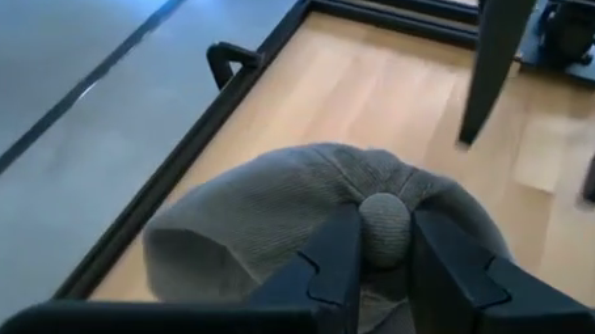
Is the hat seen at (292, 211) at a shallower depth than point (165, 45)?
yes

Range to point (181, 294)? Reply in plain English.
Point (181, 294) has a depth from the camera of 14 centimetres.

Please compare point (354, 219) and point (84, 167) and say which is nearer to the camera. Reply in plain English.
Comparing how far point (354, 219) and point (84, 167) are from the camera, the nearer is point (354, 219).

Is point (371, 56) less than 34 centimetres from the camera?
no

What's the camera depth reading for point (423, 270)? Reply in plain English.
From the viewpoint of this photo, point (423, 270) is 7 centimetres away.

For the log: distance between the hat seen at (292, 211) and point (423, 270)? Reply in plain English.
distance from the hat seen at (292, 211) to point (423, 270) is roughly 5 centimetres

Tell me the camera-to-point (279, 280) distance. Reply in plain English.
In this image, the depth of point (279, 280) is roughly 7 centimetres.

